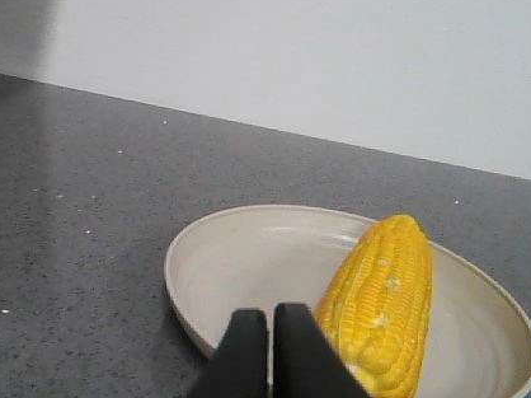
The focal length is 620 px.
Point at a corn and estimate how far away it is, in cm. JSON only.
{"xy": [384, 304], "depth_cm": 31.1}
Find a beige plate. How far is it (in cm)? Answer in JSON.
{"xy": [243, 256], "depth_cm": 40.5}
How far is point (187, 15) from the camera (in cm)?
67.2
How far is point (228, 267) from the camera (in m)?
0.390
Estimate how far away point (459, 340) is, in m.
0.366
